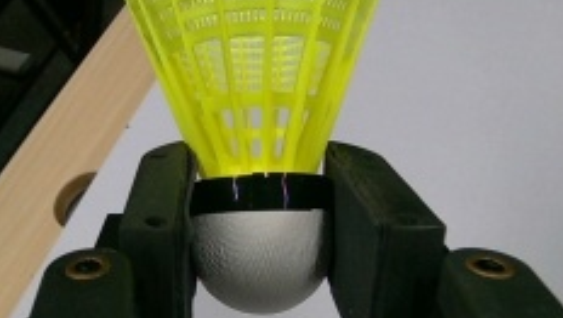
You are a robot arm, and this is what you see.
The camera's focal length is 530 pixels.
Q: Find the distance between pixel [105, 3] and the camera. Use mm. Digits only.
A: 1448
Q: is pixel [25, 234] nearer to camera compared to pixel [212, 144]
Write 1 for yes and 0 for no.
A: 0
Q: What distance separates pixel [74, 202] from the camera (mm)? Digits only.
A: 369
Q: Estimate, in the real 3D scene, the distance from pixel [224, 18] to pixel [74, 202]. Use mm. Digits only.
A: 328
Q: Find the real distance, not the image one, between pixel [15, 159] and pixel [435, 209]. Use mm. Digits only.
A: 315
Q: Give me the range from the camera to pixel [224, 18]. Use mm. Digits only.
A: 78
